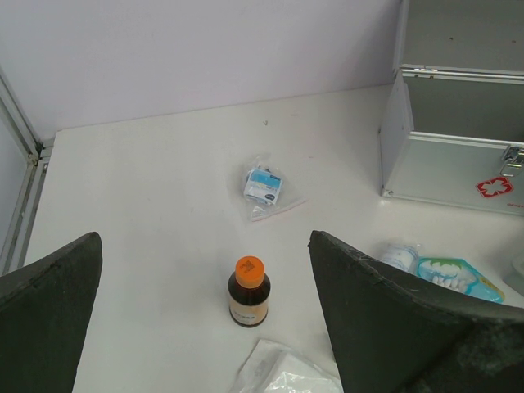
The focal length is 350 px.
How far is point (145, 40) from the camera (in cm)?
57.5
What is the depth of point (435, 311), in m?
0.068
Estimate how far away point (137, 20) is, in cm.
55.1
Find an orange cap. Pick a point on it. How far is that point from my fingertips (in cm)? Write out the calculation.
Where the fingertips would meet: at (205, 240), depth ~ 14.9 cm
Orange cap: at (250, 272), depth ~ 34.1 cm
Ahead = object depth - fingertip depth = 34.1 - 14.9 = 19.2 cm
Right of the fingertips ~ 4.0 cm
Down from the fingertips ~ 5.3 cm
Total distance = sqrt(ahead**2 + right**2 + down**2) = sqrt(19.2**2 + 4.0**2 + 5.3**2) = 20.3 cm
